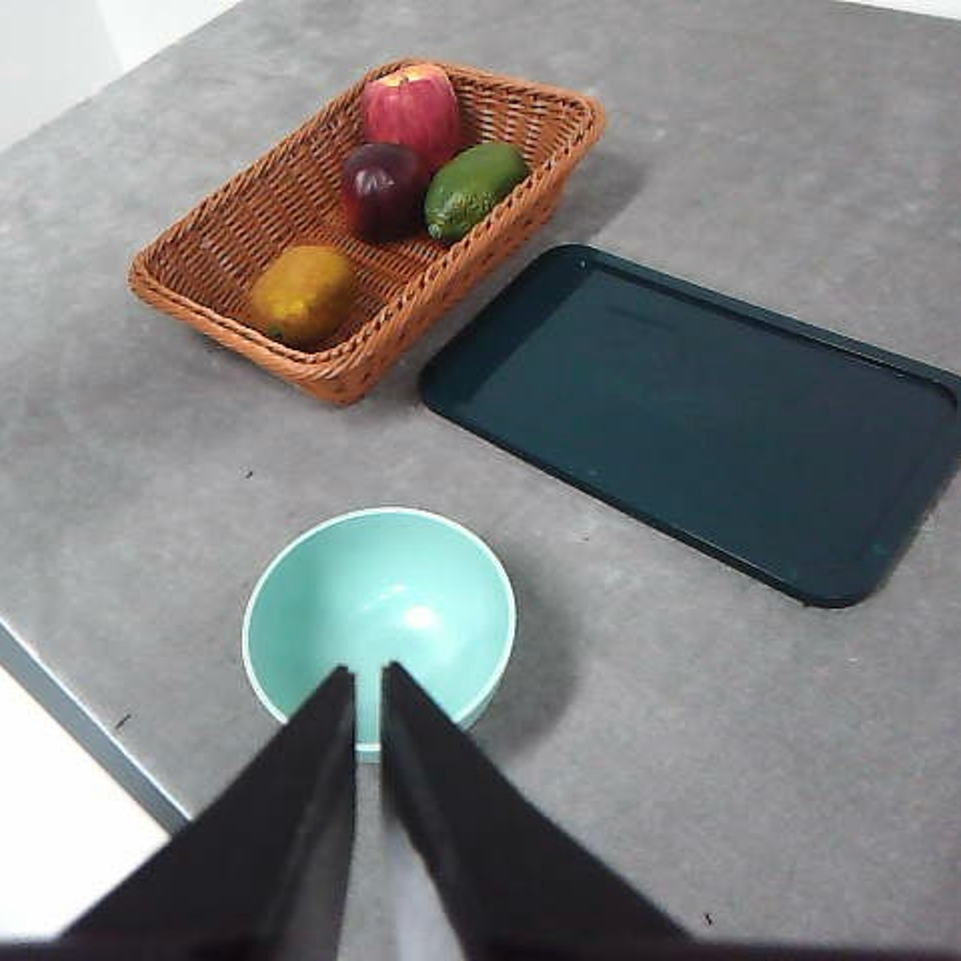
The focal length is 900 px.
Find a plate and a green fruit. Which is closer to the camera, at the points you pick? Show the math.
Plate: pixel (699, 411), depth ~ 49.2 cm
Green fruit: pixel (469, 185), depth ~ 56.8 cm
Comparison: 49.2 < 56.8
Closer: plate
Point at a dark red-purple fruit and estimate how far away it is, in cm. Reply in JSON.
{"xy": [387, 185], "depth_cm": 58.1}
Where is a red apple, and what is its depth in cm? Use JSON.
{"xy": [409, 105], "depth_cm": 61.1}
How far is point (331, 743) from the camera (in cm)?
9.8
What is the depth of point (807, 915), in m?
0.339
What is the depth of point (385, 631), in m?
0.436
